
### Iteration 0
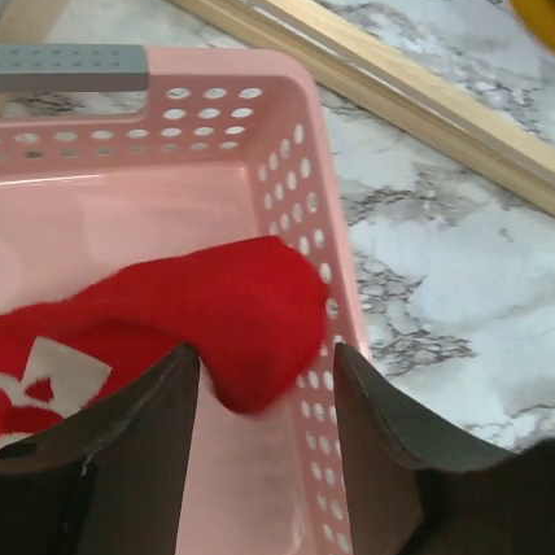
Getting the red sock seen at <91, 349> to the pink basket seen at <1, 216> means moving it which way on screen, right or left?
Left
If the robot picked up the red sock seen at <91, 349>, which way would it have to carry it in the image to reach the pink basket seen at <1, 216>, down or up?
Up

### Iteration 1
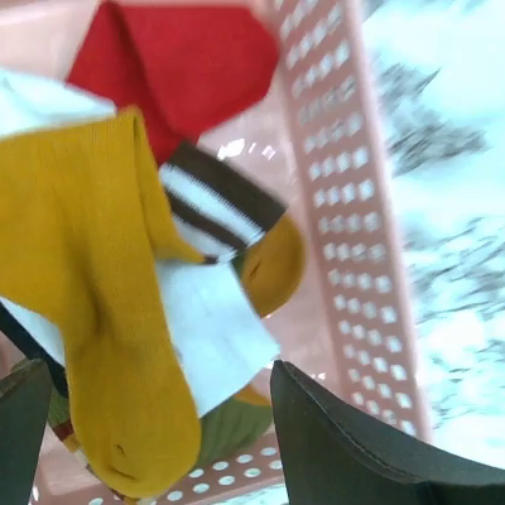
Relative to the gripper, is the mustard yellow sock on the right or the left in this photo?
Left
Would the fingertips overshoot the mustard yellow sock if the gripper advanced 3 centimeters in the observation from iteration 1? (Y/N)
N
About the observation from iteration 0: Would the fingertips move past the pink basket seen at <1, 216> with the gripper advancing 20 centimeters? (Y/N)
Y
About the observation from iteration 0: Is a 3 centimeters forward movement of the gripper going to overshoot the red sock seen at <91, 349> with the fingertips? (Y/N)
N
